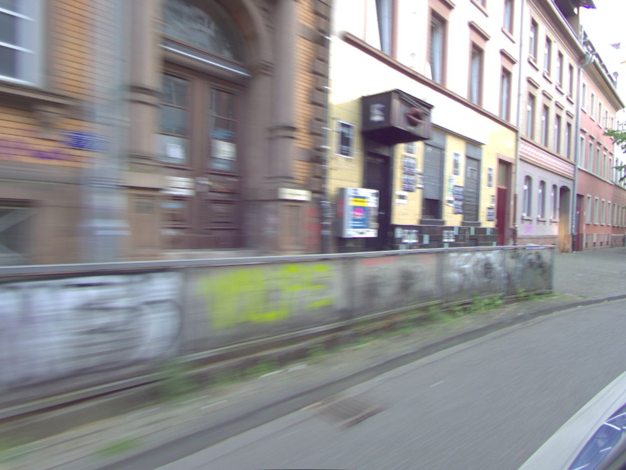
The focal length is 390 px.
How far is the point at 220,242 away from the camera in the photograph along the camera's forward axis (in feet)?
23.1

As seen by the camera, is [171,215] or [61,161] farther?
[171,215]

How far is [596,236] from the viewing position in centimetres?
2751

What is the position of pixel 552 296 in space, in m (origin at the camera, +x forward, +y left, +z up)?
(8.10, -4.91, -1.21)

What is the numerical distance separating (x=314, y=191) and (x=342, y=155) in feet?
3.84

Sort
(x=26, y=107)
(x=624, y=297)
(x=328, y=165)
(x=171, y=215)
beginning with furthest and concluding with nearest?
(x=624, y=297) > (x=328, y=165) > (x=171, y=215) > (x=26, y=107)

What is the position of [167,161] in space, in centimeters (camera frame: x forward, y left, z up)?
(629, 239, 116)

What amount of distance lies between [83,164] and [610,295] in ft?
34.6

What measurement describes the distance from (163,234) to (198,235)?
4.82 feet

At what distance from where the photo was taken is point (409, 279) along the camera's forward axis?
5.30 m

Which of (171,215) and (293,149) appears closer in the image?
(171,215)

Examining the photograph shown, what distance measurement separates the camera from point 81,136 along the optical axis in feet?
16.2

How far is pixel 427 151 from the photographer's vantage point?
36.6 feet

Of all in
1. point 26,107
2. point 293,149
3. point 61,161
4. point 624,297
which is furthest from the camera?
point 624,297

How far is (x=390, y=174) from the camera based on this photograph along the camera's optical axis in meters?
9.97

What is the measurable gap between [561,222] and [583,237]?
19.8 feet

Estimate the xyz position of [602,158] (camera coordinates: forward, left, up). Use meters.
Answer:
(28.38, -20.85, 5.29)

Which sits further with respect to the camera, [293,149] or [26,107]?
[293,149]

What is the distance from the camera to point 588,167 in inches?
967

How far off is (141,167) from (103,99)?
247 cm

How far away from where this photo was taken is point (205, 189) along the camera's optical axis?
6.82 meters

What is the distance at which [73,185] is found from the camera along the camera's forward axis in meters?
4.79

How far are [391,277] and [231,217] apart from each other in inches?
135
